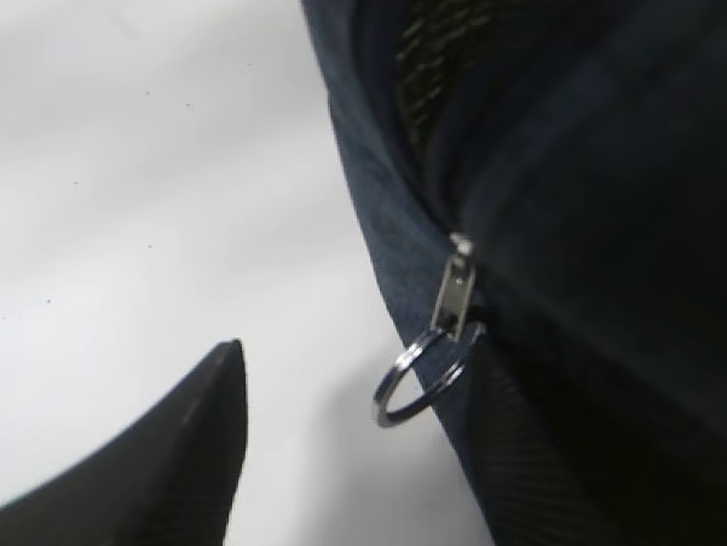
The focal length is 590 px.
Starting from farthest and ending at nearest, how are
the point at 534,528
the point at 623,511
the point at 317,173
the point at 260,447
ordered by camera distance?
the point at 317,173 → the point at 260,447 → the point at 534,528 → the point at 623,511

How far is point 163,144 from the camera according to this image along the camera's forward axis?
0.808 ft

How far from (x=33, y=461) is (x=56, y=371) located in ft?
0.095

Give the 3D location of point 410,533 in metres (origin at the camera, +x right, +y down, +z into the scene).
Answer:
(0.012, 0.066, 0.154)

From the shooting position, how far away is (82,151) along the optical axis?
25.1 centimetres

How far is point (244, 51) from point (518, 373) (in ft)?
0.736

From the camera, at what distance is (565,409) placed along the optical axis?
0.295 feet

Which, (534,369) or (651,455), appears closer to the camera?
(651,455)

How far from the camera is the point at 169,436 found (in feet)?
0.272

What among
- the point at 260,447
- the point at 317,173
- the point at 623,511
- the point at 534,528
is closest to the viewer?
the point at 623,511

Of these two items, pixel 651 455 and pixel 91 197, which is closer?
pixel 651 455

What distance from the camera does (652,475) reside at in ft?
0.243

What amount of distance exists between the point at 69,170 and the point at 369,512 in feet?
0.605

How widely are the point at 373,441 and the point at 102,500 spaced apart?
0.107 meters

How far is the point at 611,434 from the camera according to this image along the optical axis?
3.32 inches

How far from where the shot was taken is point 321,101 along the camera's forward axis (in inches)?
9.68

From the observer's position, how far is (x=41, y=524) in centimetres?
6.3

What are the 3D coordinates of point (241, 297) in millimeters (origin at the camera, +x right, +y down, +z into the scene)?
(-41, 8, 200)

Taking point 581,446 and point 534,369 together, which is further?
point 534,369

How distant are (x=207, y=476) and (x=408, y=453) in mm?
82

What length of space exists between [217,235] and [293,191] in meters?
0.032

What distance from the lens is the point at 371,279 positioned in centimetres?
19.6

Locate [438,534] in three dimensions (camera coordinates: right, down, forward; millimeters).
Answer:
(19, 66, 153)
